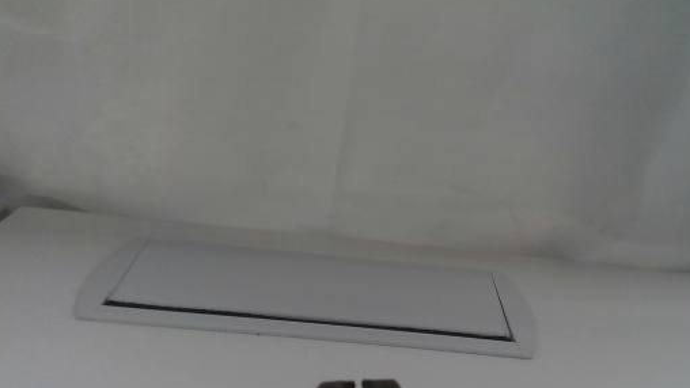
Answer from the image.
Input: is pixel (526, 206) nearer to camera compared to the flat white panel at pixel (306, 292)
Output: No.
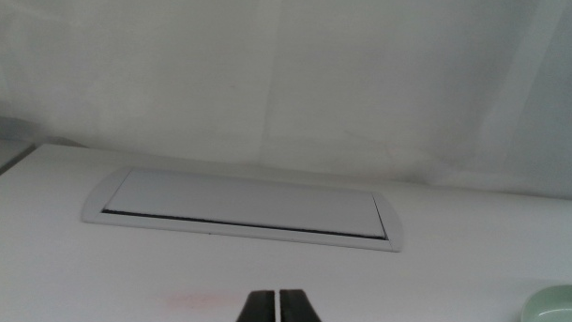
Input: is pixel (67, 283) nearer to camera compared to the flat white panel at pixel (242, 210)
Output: Yes.
